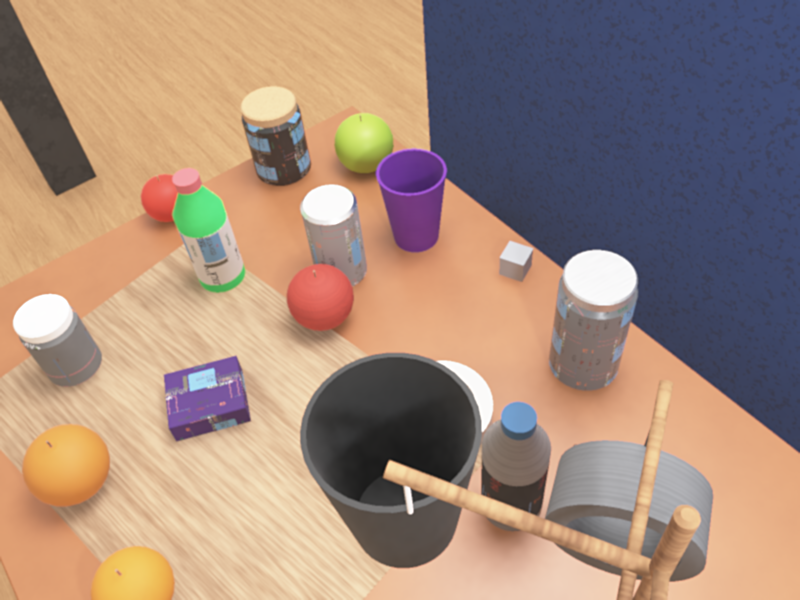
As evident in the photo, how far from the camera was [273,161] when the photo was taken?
1.053 metres

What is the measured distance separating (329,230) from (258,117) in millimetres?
231

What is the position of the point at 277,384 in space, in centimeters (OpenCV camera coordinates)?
(-14.0, 9.7, 87.8)

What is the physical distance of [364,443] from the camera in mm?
433

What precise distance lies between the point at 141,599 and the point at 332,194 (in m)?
0.469

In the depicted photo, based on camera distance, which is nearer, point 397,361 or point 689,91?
point 397,361

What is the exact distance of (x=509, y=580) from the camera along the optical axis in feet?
2.359

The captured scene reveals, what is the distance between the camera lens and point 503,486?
0.680m

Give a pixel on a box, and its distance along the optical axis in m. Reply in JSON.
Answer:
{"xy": [206, 398], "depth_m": 0.837}

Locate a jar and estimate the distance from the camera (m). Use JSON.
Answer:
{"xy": [276, 136], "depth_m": 1.022}

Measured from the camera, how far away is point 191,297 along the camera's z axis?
0.972 metres

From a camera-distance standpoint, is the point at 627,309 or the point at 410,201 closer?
the point at 627,309

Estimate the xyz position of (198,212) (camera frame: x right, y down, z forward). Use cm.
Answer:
(-23.0, -10.0, 87.8)

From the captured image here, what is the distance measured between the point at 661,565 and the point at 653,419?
0.558 feet

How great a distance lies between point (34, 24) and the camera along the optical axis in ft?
10.455

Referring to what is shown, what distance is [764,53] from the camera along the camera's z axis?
75.5 cm

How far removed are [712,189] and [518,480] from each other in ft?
1.494

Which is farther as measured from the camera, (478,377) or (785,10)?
(478,377)

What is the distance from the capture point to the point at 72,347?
2.798 ft
